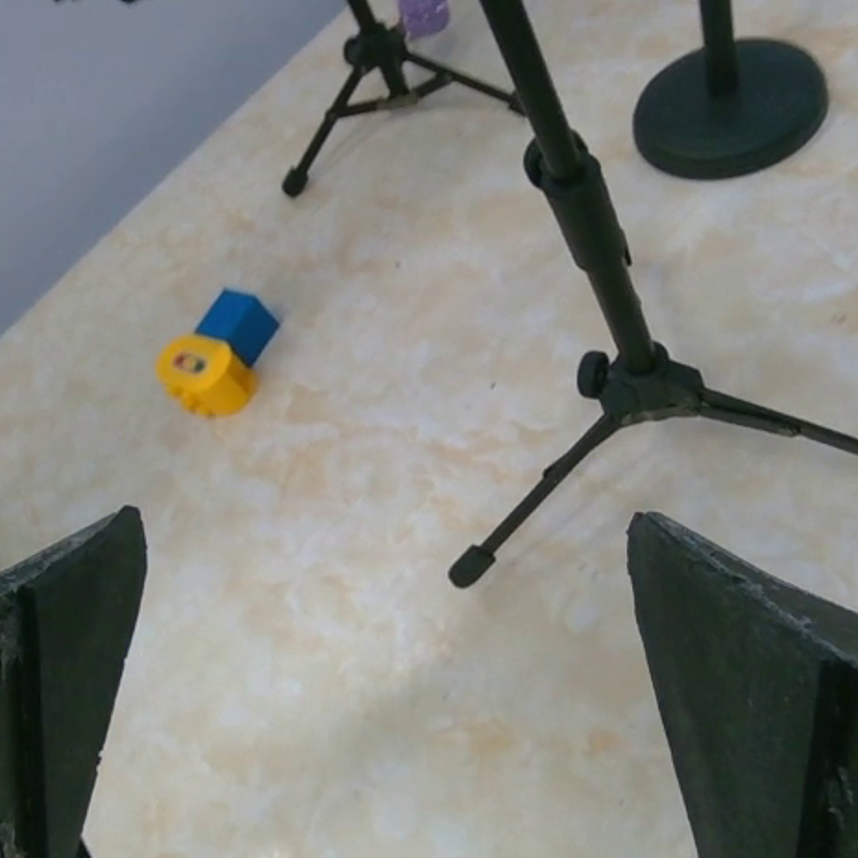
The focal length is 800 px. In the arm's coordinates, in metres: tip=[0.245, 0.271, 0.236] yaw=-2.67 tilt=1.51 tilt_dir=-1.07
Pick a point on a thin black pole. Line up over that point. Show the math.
Thin black pole: at (720, 43)
Spot straight below the gripper: (606, 786)
Offset right in the image ≈ 0.130 m
Offset up in the image ≈ 0.360 m
Image right, in the arm's axes = (cos(yaw), sin(yaw)) = (cos(-2.67), sin(-2.67)) = (-0.891, -0.454)
Image up, in the arm's axes = (-sin(yaw), cos(yaw)) = (0.454, -0.891)
Move = offset right × image right + offset up × image up = 0.130 × (-0.891, -0.454) + 0.360 × (0.454, -0.891) = (0.048, -0.380) m
New position = tip + move = (0.245, 0.271) + (0.048, -0.380) = (0.293, -0.109) m
Length of the move = √(0.048² + (-0.380)²) = 0.383 m
Already lined up (within 0.02 m)? 0.383 ≥ 0.02, so no
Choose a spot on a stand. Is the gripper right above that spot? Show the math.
Stand: at (644, 387)
Spot straight below the gripper: (606, 786)
Offset right in the image ≈ 0.048 m
Offset up in the image ≈ 0.135 m
Image right, in the arm's axes = (cos(yaw), sin(yaw)) = (cos(-2.67), sin(-2.67)) = (-0.891, -0.454)
Image up, in the arm's axes = (-sin(yaw), cos(yaw)) = (0.454, -0.891)
Move = offset right × image right + offset up × image up = 0.048 × (-0.891, -0.454) + 0.135 × (0.454, -0.891) = (0.019, -0.142) m
New position = tip + move = (0.245, 0.271) + (0.019, -0.142) = (0.264, 0.129) m
Length of the move = √(0.019² + (-0.142)²) = 0.143 m
Lined up (within 0.02 m)? 0.143 ≥ 0.02, so no
